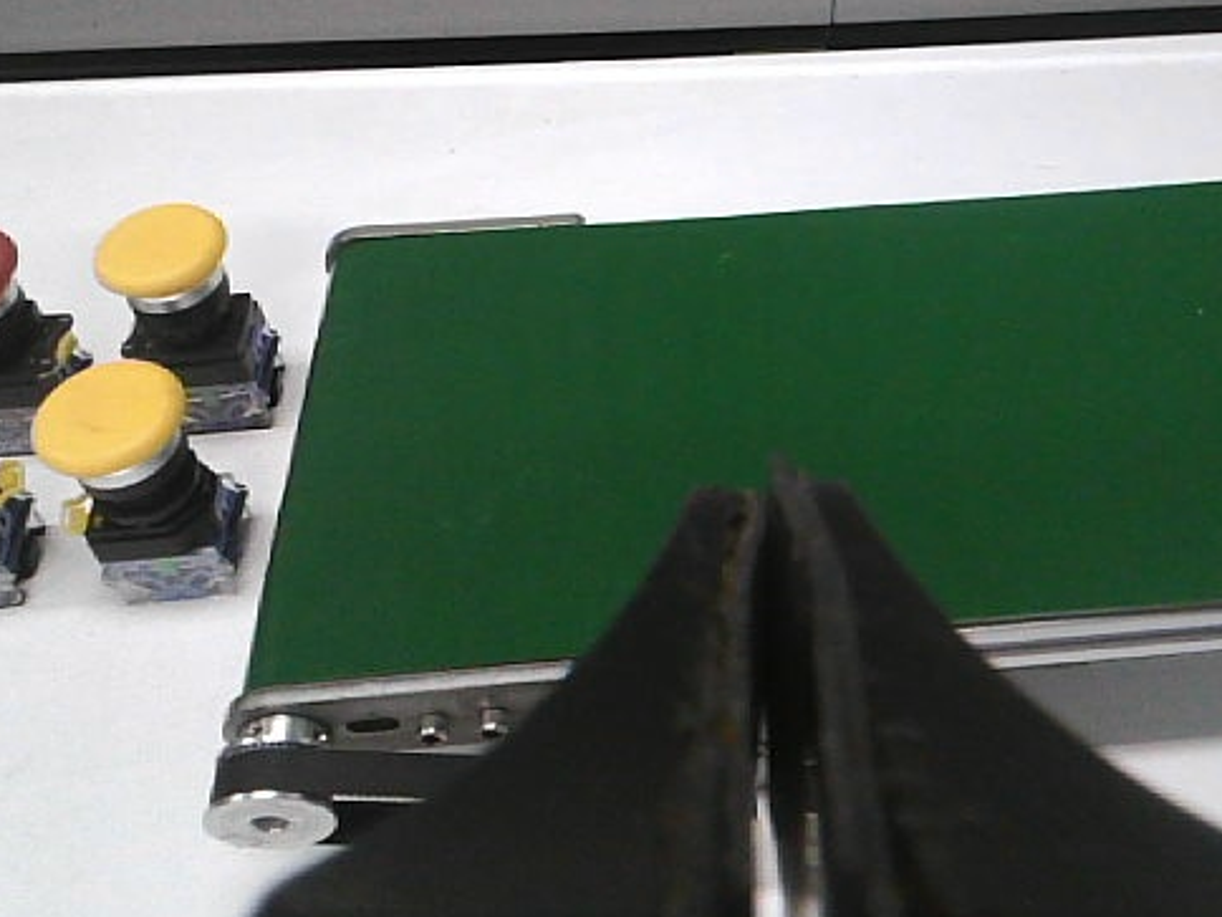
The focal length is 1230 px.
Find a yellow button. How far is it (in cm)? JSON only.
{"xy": [160, 251], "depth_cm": 37.5}
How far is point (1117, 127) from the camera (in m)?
0.54
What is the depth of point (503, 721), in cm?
28.7
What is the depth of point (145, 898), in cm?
31.5
